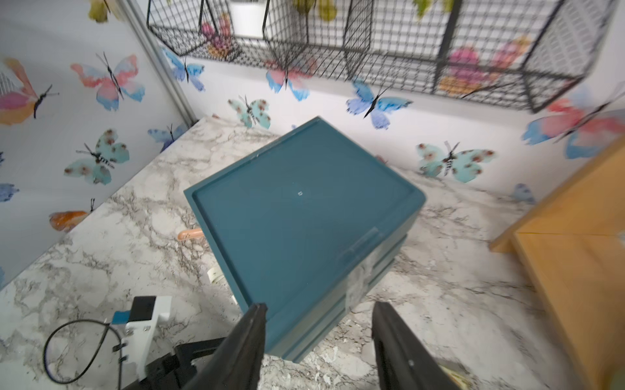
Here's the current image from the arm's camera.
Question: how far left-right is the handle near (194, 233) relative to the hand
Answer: 25.6 cm to the left.

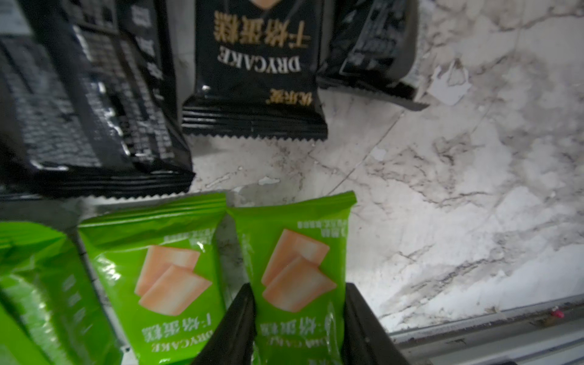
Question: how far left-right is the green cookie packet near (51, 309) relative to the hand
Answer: 9.1 cm to the left.

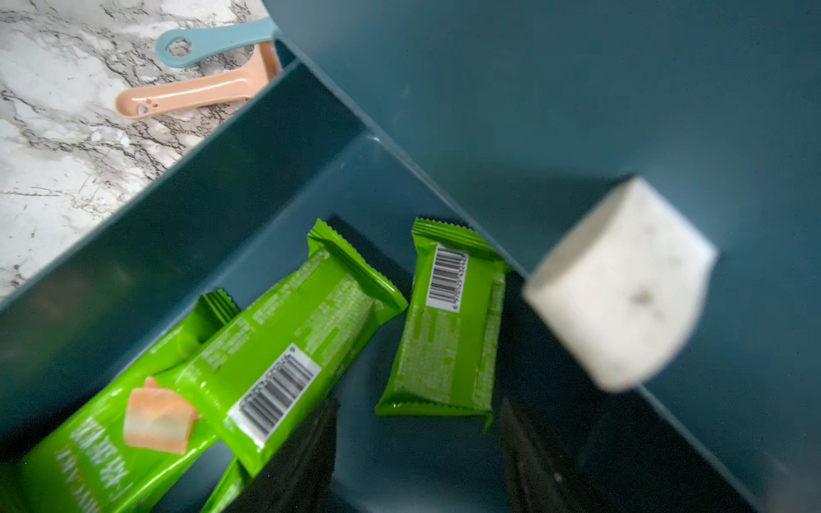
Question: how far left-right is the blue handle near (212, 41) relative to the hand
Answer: 15.3 cm to the left.

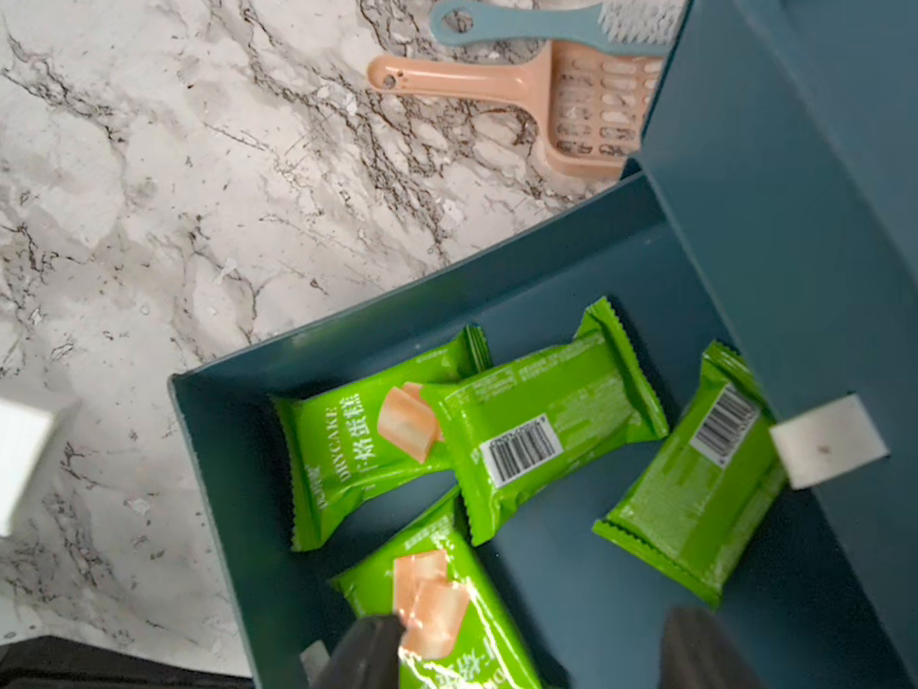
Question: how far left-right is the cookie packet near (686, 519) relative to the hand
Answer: 5.7 cm to the right.

